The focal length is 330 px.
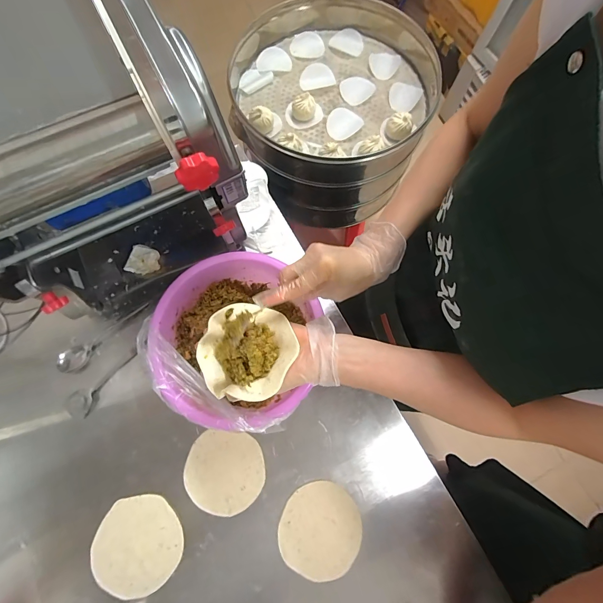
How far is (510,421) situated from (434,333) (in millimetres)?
126

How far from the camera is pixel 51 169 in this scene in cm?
34.0

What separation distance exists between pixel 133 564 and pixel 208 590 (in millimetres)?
121

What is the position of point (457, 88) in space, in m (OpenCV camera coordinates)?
(0.709, -0.972, 1.433)

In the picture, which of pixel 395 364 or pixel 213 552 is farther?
pixel 213 552

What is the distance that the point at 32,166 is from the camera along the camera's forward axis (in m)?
0.33

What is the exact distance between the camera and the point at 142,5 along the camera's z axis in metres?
0.34

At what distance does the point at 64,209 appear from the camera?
1.258 ft

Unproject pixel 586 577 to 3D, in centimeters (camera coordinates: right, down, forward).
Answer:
(32.5, 31.3, 38.6)

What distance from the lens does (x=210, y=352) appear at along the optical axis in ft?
1.32

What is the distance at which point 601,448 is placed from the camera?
0.844 ft

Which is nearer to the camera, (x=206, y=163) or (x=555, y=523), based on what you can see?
(x=206, y=163)

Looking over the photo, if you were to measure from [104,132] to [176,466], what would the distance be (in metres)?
0.52

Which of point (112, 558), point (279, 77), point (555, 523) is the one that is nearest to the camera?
point (112, 558)

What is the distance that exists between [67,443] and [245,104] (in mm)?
964

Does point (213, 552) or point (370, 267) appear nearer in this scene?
point (370, 267)

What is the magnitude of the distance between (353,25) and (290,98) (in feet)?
0.97

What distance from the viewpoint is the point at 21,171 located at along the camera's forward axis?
33.1 centimetres

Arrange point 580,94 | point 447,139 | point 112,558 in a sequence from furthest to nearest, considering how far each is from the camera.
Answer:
point 112,558 > point 447,139 > point 580,94

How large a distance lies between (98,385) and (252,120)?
0.67m

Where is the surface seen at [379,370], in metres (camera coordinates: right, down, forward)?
(0.087, 0.075, 0.365)

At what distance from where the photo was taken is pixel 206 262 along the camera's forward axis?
53.2 centimetres

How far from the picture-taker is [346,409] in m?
0.59
